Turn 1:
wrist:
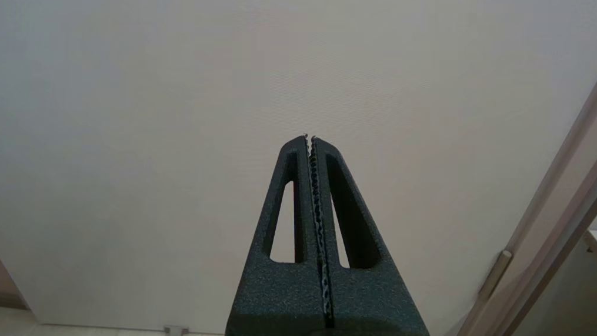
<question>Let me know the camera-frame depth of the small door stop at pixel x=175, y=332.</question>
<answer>Approx. 76.8 centimeters.</answer>
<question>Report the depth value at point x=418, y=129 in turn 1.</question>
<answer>Approx. 42.5 centimeters.</answer>
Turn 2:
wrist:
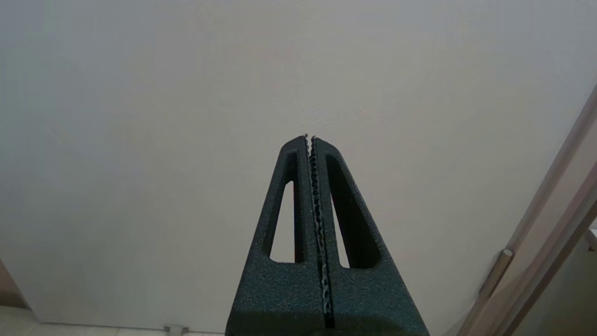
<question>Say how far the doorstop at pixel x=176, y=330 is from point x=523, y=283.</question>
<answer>Approx. 65.8 centimeters.</answer>
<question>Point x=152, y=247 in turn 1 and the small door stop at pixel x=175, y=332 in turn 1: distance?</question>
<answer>Approx. 28.3 centimeters.</answer>
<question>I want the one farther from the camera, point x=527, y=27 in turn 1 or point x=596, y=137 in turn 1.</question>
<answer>Point x=596, y=137 in turn 1.</answer>
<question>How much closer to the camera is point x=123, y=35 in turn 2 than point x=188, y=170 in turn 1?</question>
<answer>11.8 centimeters.</answer>
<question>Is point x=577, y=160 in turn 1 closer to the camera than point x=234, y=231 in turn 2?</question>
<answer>Yes.</answer>
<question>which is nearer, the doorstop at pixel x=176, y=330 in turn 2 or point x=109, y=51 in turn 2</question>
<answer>Point x=109, y=51 in turn 2.</answer>
